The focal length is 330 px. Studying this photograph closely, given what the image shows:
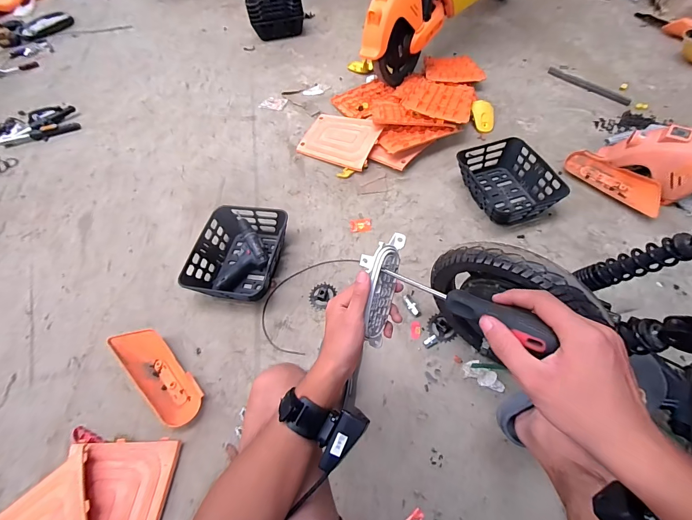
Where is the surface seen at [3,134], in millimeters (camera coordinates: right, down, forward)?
(-1706, -629, 1694)

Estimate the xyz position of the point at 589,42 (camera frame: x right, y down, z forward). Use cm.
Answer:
(134.9, -120.3, 173.0)

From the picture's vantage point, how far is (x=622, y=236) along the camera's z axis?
105.7 cm

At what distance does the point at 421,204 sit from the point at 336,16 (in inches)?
67.23

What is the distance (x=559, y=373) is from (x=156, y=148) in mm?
1771

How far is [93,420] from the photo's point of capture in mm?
924

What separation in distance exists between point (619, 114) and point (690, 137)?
48.2 cm

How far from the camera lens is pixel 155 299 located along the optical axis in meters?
1.12

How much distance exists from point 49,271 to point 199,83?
48.46 inches

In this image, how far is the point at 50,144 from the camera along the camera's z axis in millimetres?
1629

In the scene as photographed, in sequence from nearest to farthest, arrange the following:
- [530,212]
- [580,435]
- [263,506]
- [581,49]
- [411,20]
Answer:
[580,435], [263,506], [530,212], [411,20], [581,49]

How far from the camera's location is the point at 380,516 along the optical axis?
741 millimetres

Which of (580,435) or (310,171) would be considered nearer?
(580,435)

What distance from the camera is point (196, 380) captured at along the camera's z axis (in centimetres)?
93.8

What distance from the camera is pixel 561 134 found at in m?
1.35

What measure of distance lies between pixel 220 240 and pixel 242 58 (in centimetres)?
138.6

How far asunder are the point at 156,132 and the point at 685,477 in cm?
195.5

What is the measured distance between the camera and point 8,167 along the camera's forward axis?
1586 mm

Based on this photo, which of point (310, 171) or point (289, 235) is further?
point (310, 171)

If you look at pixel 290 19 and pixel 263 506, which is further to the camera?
pixel 290 19

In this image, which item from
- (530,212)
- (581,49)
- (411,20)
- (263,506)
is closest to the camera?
(263,506)

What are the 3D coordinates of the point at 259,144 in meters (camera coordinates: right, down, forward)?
(-0.387, -0.521, 1.477)

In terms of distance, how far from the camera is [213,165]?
4.709ft
